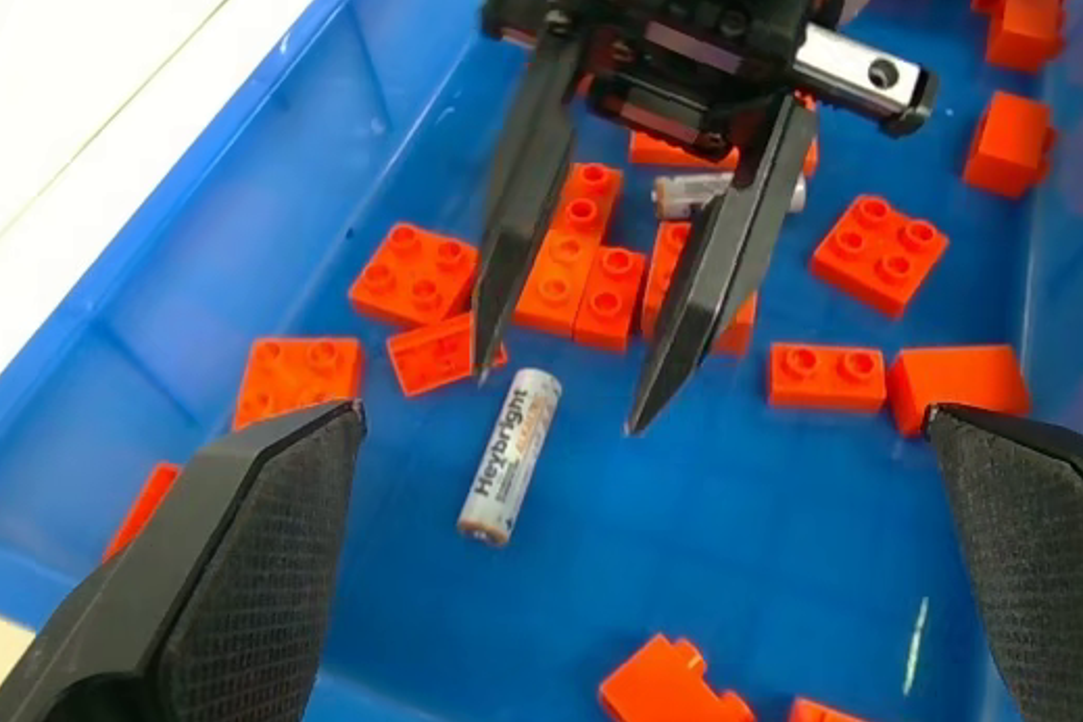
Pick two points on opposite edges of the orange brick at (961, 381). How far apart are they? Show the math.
True span ≈ 3.3 cm
Edge pixels: (889, 396), (1018, 371)
Apparent span = √((1018 - 889)² + (396 - 371)²) = 131 px
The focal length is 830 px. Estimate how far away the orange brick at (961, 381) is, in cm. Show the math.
Distance from the camera = focal length · true span / apparent span = 830 · 3.3 / 131 = 20.9 cm
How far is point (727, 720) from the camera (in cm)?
16.8
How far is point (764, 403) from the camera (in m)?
0.223
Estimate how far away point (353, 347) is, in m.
0.223
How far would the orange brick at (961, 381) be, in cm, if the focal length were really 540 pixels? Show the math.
Distance from the camera = focal length · true span / apparent span = 540 · 3.3 / 131 = 13.6 cm
